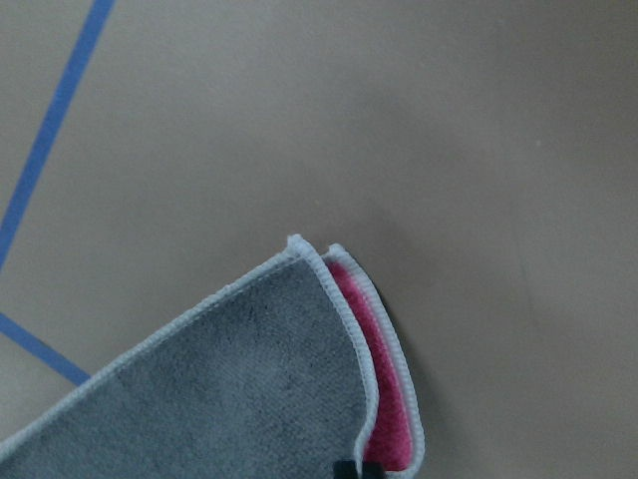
Estimate depth: the spot at pixel (467, 440). Answer in a sentence.
=> The spot at pixel (467, 440) has a depth from the camera of 0.206 m.
i need the depth for the spot at pixel (556, 461)
Answer in a sentence.
=> Relative to the camera, the spot at pixel (556, 461) sits at a depth of 0.199 m.
What's the distance from my viewpoint to the spot at pixel (304, 185)? Answer in a sentence.
=> Along the camera's viewing axis, the spot at pixel (304, 185) is 0.204 m out.
Camera distance of the spot at pixel (420, 126)? Tell me briefly.
=> The spot at pixel (420, 126) sits 0.192 m from the camera.
If you measured straight from the spot at pixel (556, 461) to the spot at pixel (243, 257) with a ruler, what would you get? Answer in a sentence.
=> The 3D distance between the spot at pixel (556, 461) and the spot at pixel (243, 257) comes to 0.165 m.
Determine whether the spot at pixel (312, 354) is positioned at a distance of less than 0.088 m from the camera. Answer yes or no.
=> No.
